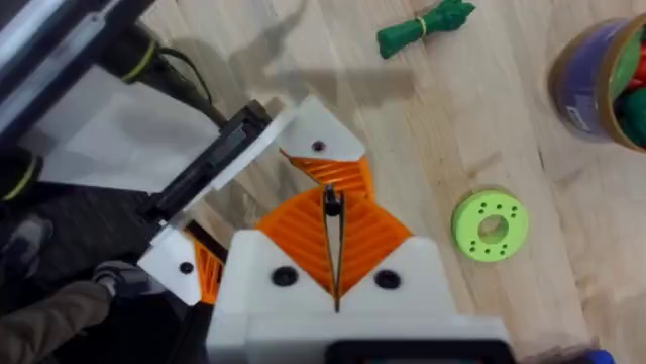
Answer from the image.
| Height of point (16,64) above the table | 307 millimeters. |
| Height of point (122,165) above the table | 236 millimeters. |
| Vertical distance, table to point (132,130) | 242 millimeters. |
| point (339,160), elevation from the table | 177 millimeters. |
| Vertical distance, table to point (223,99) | 0 millimeters. |
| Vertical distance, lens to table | 423 millimeters. |
